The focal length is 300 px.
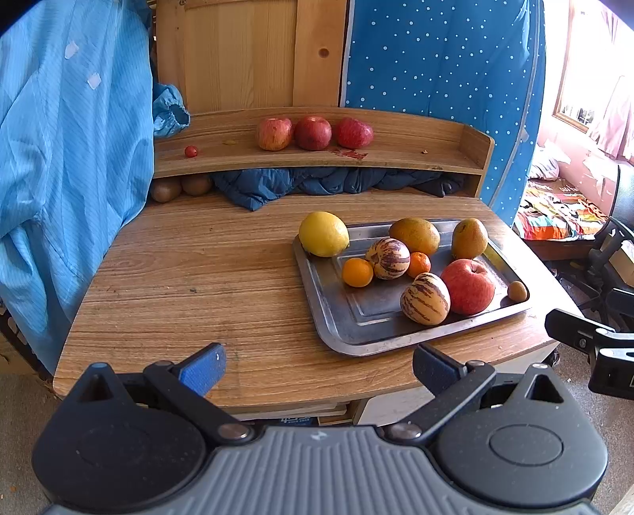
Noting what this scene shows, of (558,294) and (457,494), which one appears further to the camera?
(558,294)

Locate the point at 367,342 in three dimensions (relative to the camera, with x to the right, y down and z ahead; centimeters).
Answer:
(4.8, 6.9, 28.7)

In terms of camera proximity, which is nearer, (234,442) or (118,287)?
(234,442)

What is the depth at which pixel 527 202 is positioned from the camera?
134.1cm

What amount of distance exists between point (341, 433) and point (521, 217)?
1.513 m

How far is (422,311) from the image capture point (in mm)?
280

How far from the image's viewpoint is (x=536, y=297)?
34.3cm

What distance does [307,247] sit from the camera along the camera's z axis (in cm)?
36.5

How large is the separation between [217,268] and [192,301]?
0.196ft

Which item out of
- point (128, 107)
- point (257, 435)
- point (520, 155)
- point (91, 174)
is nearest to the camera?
point (257, 435)

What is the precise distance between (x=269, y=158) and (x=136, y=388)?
447 millimetres

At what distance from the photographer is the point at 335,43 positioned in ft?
1.380

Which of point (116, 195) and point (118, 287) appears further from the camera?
point (116, 195)

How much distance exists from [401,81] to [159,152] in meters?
0.501

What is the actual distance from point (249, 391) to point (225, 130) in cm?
47.1

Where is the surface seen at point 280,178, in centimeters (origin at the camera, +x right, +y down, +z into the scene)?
(-6.5, -16.0, 47.2)

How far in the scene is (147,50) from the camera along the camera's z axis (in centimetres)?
35.0

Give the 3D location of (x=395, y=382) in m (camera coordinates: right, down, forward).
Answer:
(0.071, 0.101, 0.255)

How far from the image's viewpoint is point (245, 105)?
492 millimetres

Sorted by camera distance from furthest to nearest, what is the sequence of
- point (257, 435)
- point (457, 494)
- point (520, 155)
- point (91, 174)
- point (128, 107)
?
point (520, 155) > point (128, 107) > point (91, 174) > point (257, 435) > point (457, 494)

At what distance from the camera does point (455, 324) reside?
0.945 ft

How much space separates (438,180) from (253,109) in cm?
39.0

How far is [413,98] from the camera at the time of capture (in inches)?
20.29
